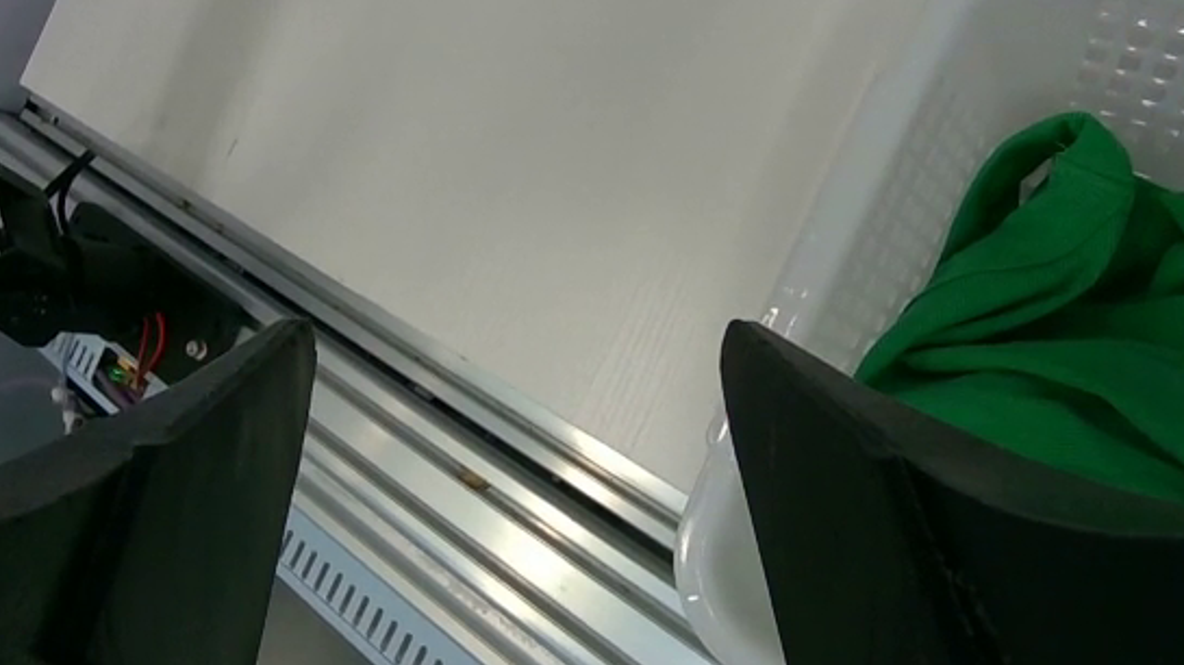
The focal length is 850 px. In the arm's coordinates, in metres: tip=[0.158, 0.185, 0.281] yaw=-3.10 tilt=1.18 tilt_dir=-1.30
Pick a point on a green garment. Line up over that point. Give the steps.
Green garment: at (1054, 337)
Going straight down, the gripper lands at: (814, 404)
Error right in the image: about 0.094 m
Error up in the image: about 0.018 m
Image right, in the arm's axes = (cos(yaw), sin(yaw)) = (cos(-3.10), sin(-3.10)) = (-0.999, -0.042)
Image up, in the arm's axes = (-sin(yaw), cos(yaw)) = (0.042, -0.999)
Move = error right * image right + error up * image up = 0.094 * (-0.999, -0.042) + 0.018 * (0.042, -0.999) = (-0.093, -0.022) m
Goal = tip + move = (0.158, 0.185) + (-0.093, -0.022) = (0.065, 0.163) m
Distance to move = sqrt((-0.093)^2 + (-0.022)^2) = 0.096 m
Lined up to begin with (within 0.02 m)? 0.096 >= 0.02, so no
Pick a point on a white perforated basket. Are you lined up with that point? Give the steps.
White perforated basket: at (1050, 22)
Going straight down, the gripper lands at: (814, 404)
Error right in the image: about 0.105 m
Error up in the image: about 0.122 m
Image right, in the arm's axes = (cos(yaw), sin(yaw)) = (cos(-3.10), sin(-3.10)) = (-0.999, -0.042)
Image up, in the arm's axes = (-sin(yaw), cos(yaw)) = (0.042, -0.999)
Move = error right * image right + error up * image up = 0.105 * (-0.999, -0.042) + 0.122 * (0.042, -0.999) = (-0.100, -0.126) m
Goal = tip + move = (0.158, 0.185) + (-0.100, -0.126) = (0.058, 0.059) m
Distance to move = sqrt((-0.100)^2 + (-0.126)^2) = 0.161 m
Lined up (within 0.02 m)? 0.161 >= 0.02, so no
